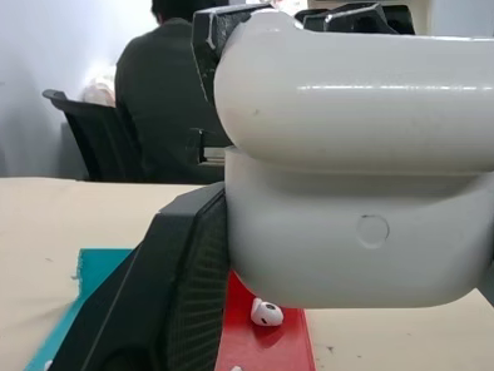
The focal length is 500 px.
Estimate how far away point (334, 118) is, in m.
0.076
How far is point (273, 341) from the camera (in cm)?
30.5
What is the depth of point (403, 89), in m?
0.077
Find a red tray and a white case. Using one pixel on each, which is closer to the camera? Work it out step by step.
Red tray: pixel (268, 370), depth ≈ 27.8 cm
White case: pixel (383, 179), depth ≈ 8.6 cm
Depths: 8.6 < 27.8
Closer: white case
